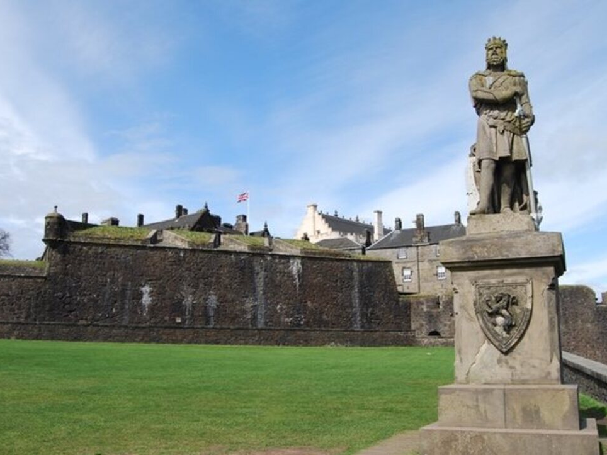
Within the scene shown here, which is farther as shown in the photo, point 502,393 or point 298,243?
point 298,243

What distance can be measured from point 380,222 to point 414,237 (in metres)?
12.7

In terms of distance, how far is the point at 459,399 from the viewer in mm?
5909

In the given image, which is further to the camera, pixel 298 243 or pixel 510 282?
pixel 298 243

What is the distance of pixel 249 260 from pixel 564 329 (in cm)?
1768

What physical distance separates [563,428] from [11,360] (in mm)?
13839

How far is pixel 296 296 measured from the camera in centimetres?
3669

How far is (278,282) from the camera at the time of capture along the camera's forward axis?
1428 inches

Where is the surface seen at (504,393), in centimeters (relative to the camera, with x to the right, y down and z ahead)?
(176, 145, 581)

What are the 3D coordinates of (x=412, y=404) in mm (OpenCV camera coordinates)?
(1785, 2893, 10821)

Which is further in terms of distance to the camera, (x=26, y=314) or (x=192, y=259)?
(x=192, y=259)

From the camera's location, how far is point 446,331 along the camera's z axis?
128ft

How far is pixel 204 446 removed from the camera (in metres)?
7.12

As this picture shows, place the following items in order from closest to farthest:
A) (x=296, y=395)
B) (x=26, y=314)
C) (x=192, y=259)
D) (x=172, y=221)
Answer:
(x=296, y=395), (x=26, y=314), (x=192, y=259), (x=172, y=221)

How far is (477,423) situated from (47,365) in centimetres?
1180

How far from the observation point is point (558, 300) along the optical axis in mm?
6191

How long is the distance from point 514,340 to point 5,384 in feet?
29.2

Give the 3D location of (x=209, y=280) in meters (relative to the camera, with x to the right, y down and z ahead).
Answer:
(-4.92, 2.76, 34.51)

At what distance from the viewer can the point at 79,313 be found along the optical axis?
100.0ft

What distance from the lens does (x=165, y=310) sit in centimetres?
3284

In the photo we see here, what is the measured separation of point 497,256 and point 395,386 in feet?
25.8

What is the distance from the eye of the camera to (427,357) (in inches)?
961

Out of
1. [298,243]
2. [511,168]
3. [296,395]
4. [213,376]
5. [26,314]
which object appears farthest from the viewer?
[298,243]
